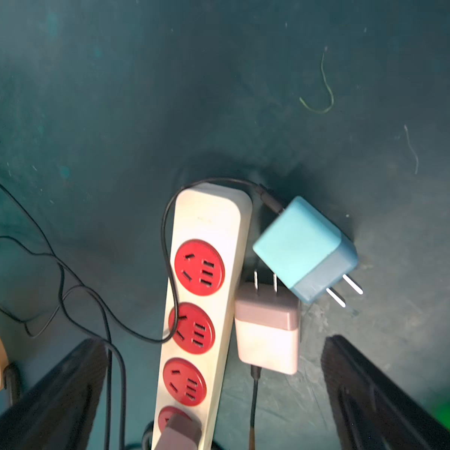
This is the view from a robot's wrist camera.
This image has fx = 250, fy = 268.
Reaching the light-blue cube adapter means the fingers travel 5.0 cm right, 0.7 cm up and 5.8 cm forward.
